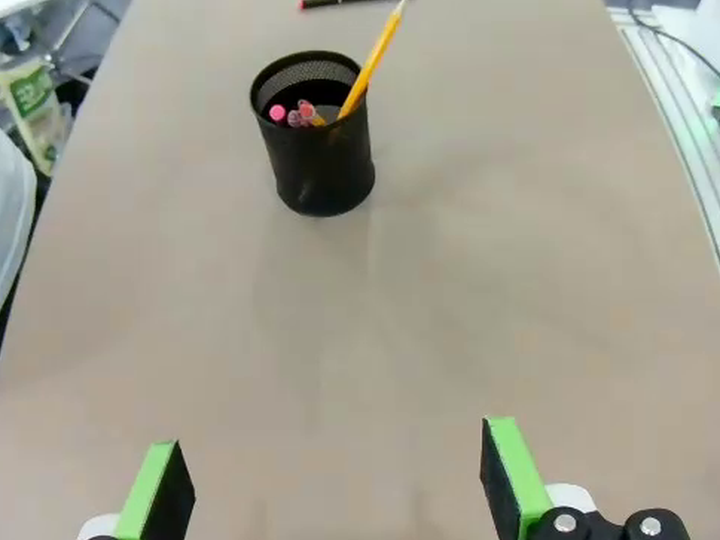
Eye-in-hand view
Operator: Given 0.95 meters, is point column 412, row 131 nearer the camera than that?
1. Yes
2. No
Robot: 1.
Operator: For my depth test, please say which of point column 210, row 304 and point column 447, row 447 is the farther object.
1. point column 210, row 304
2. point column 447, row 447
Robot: 1.
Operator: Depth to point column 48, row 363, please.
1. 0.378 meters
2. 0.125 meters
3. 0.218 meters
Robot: 1.
